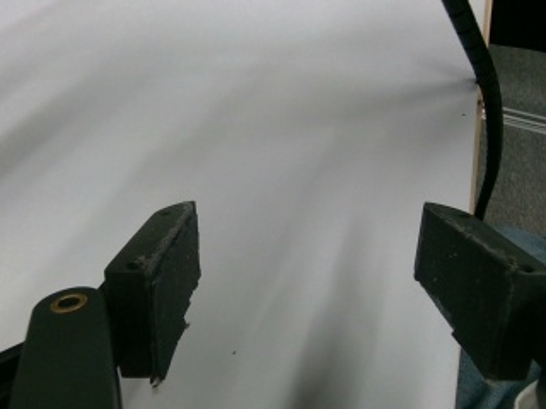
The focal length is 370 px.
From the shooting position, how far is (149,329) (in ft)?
0.23

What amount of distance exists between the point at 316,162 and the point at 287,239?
0.05 metres

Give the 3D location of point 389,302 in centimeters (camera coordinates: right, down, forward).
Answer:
(4.4, 3.7, 14.0)

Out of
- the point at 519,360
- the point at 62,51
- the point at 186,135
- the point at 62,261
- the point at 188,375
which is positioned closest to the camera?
the point at 519,360

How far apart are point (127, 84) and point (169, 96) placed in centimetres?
3.1

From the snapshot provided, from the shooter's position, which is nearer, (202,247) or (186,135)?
(202,247)

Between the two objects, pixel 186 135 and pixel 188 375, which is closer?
pixel 188 375

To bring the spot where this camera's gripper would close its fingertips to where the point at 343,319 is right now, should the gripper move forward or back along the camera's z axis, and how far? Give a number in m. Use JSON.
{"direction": "forward", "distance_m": 0.024}

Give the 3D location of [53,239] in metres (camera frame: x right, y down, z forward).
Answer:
(-0.094, 0.015, 0.158)

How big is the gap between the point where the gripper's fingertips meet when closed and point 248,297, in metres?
0.05

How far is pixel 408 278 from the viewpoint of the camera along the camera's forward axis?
14.6 centimetres

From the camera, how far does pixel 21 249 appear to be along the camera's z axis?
15.5 centimetres

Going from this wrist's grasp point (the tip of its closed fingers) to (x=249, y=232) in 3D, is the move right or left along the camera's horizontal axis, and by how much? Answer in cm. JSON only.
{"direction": "left", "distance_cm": 2.1}

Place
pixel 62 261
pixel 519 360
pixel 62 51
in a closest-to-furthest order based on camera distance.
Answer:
1. pixel 519 360
2. pixel 62 261
3. pixel 62 51

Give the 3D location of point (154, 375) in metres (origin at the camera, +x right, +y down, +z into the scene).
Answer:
(-0.023, 0.033, 0.071)

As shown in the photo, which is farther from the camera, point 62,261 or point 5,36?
point 5,36

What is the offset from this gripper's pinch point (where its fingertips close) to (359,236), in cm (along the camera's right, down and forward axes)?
(2.6, 0.7, 4.6)

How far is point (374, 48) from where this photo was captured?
250 millimetres

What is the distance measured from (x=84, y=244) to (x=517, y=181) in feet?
3.46

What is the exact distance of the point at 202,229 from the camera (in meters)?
0.16

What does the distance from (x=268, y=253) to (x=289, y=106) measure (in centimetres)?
9.7

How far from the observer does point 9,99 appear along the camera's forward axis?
0.712ft

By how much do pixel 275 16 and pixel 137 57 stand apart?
0.11 meters

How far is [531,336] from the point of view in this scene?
0.07m

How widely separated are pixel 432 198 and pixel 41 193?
0.18 metres

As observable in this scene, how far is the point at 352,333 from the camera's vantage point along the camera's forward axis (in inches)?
5.25

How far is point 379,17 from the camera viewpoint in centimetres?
27.7
